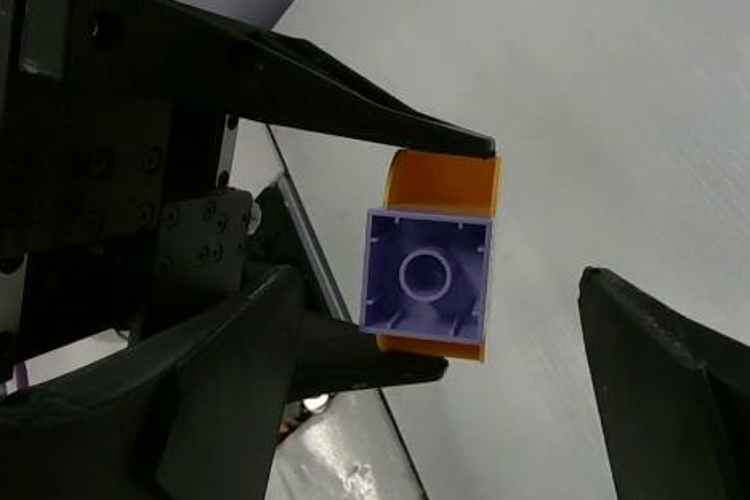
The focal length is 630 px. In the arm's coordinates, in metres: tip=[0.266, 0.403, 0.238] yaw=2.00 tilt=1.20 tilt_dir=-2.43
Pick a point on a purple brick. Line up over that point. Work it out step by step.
Purple brick: pixel (428, 258)
Where the gripper would land: (479, 285)
Error right in the image ≈ -0.012 m
Error up in the image ≈ 0.008 m
Image right, in the arm's axes = (cos(yaw), sin(yaw)) = (cos(2.00), sin(2.00)) = (-0.416, 0.909)
Image up, in the arm's axes = (-sin(yaw), cos(yaw)) = (-0.909, -0.416)
Move = error right × image right + error up × image up = -0.012 × (-0.416, 0.909) + 0.008 × (-0.909, -0.416) = (-0.002, -0.014) m
Target = tip + move = (0.266, 0.403) + (-0.002, -0.014) = (0.264, 0.389) m
Distance to move = √((-0.002)² + (-0.014)²) = 0.014 m
Lined up before moving (within 0.02 m)? 0.014 < 0.02, so yes
